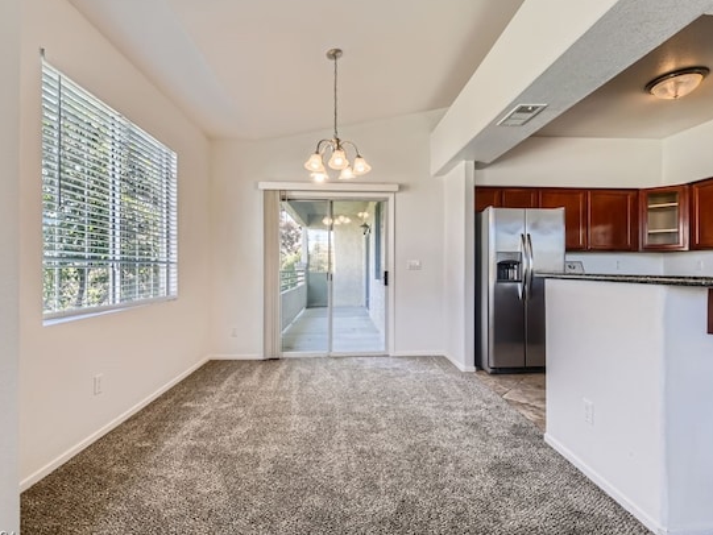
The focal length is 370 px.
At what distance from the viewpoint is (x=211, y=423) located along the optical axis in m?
2.72

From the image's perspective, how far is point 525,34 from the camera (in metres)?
2.33

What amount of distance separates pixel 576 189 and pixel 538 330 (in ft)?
6.14

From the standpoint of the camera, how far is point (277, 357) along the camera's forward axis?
4636 millimetres

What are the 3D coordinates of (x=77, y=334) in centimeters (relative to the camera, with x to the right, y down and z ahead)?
(-172, 41, 231)

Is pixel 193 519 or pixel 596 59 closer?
pixel 193 519

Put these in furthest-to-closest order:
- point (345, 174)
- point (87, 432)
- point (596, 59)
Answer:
point (345, 174) > point (87, 432) > point (596, 59)

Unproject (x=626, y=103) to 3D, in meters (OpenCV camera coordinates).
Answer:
(2.64, -1.60, 3.56)

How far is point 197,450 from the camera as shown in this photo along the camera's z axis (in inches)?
91.4

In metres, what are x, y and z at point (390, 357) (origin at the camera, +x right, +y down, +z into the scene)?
(0.44, 1.15, 4.65)

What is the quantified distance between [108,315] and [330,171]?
290cm

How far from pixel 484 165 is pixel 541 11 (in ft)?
7.77

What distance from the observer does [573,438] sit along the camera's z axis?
7.05 ft

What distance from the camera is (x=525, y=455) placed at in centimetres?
224

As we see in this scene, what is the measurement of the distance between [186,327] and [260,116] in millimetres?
2405

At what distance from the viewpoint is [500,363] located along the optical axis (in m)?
4.01

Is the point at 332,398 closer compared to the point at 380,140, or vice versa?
the point at 332,398

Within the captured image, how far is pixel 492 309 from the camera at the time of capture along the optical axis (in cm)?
405

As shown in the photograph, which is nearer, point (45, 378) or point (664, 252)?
point (45, 378)

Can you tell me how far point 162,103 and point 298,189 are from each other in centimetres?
167

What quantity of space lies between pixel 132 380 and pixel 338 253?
2663 mm

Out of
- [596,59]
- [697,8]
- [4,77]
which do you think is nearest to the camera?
[4,77]

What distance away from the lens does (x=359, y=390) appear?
3450 mm
